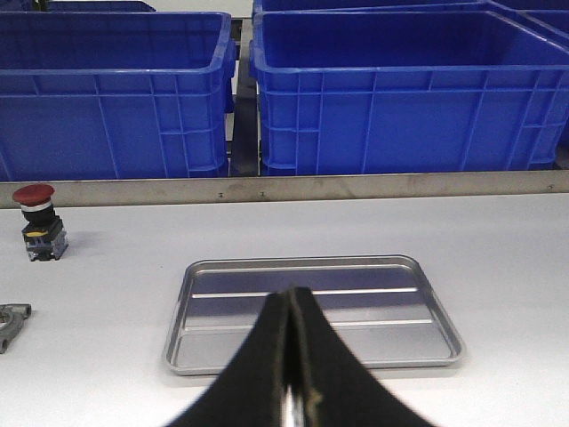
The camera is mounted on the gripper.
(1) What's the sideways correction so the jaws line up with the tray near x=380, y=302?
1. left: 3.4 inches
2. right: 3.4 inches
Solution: 2
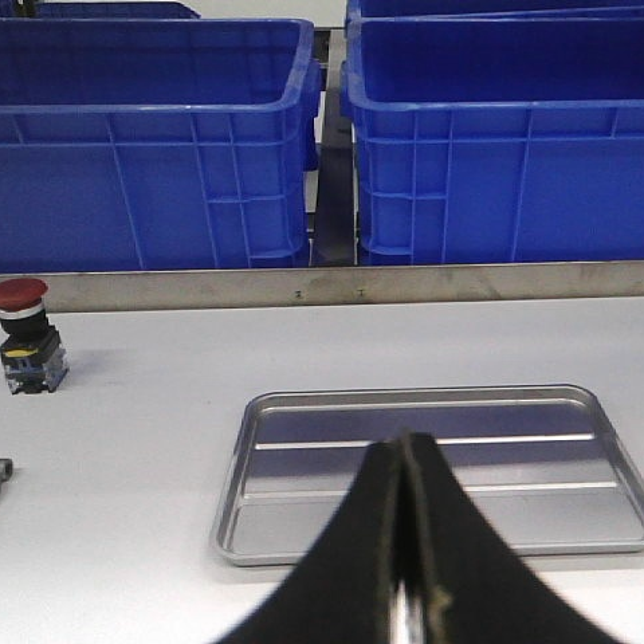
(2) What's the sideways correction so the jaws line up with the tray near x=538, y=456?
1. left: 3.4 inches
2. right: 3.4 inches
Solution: 2
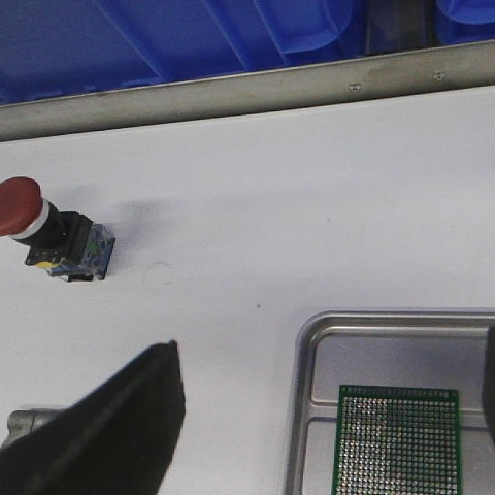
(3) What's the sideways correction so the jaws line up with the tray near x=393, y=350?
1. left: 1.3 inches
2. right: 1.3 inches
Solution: 2
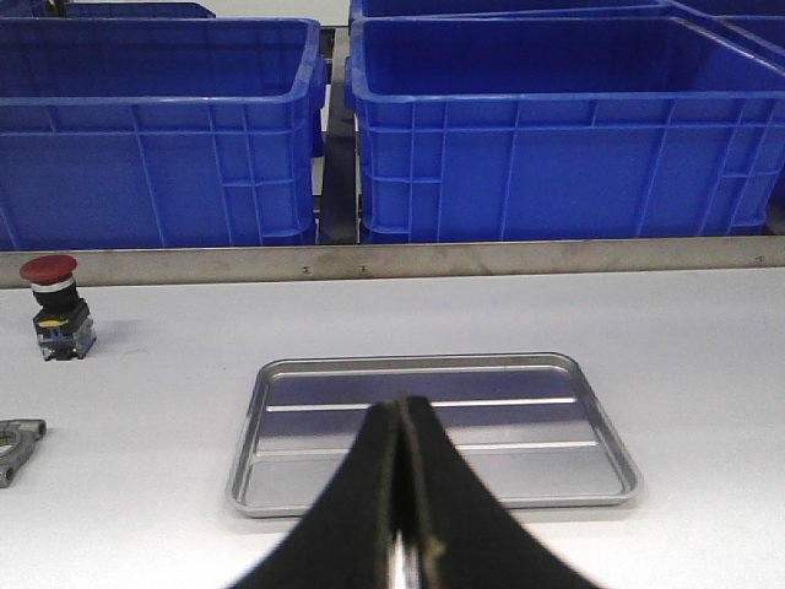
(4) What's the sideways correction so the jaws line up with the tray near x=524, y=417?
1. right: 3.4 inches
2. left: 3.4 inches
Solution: 1
